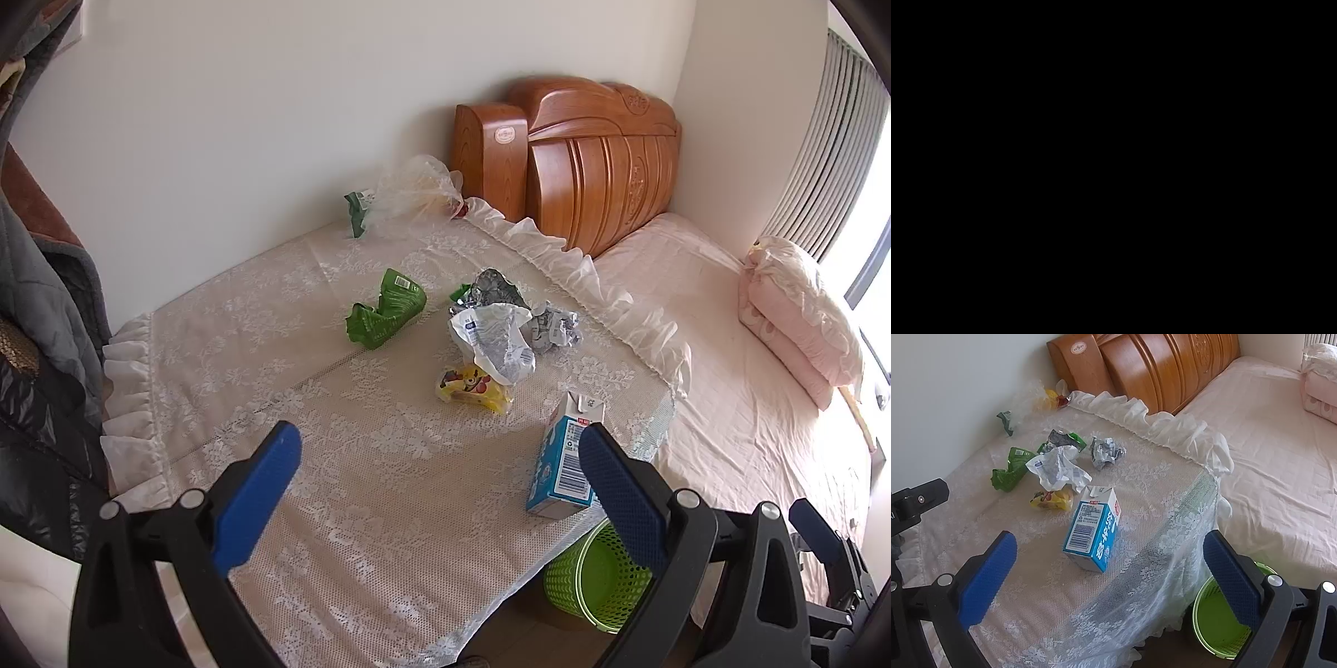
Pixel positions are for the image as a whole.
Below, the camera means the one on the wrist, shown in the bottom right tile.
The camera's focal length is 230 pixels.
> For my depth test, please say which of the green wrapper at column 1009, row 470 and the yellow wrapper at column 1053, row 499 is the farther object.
the green wrapper
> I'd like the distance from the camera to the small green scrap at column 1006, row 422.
60.7 cm
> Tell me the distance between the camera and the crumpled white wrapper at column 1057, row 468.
37.9 cm
